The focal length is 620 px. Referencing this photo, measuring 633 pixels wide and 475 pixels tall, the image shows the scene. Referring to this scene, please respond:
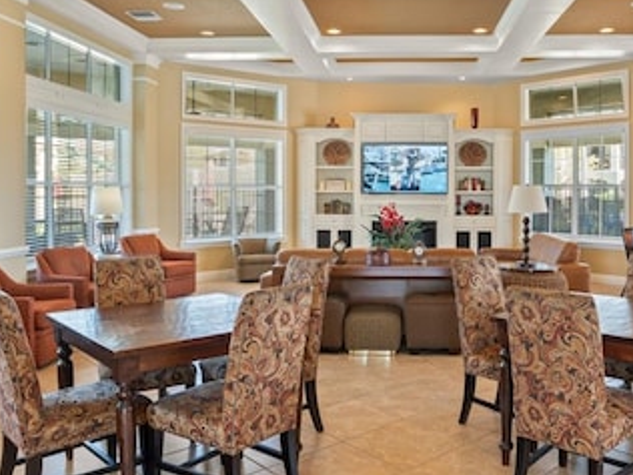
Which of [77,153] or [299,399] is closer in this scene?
[299,399]

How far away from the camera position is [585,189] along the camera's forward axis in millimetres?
9289

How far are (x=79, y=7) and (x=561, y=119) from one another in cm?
697

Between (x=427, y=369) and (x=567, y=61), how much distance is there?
6.18 meters

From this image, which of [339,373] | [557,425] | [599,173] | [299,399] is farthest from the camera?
[599,173]

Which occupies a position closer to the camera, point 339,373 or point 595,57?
point 339,373

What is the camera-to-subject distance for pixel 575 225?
31.1 ft

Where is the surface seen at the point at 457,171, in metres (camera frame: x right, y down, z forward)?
(2.43, -1.13, 10.27)

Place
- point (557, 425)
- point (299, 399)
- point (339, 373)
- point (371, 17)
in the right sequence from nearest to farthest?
point (557, 425), point (299, 399), point (339, 373), point (371, 17)

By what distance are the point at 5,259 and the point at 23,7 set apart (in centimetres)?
234

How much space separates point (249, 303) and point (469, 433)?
1.77 metres

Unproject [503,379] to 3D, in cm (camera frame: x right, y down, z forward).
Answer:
(102, 77, 326)

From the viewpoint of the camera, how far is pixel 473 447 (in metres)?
3.39

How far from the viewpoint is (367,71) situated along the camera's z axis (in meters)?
9.57

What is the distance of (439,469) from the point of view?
3.14 metres

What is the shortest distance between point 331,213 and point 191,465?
7.55 metres

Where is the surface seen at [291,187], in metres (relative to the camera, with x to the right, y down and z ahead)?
(-0.38, -0.86, 10.57)

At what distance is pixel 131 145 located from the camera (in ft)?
29.0

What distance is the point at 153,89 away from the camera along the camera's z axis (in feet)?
29.6

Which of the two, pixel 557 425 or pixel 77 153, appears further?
pixel 77 153

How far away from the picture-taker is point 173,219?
9434 mm

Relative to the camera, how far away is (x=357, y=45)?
811 centimetres

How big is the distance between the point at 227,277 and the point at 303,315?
24.3 feet
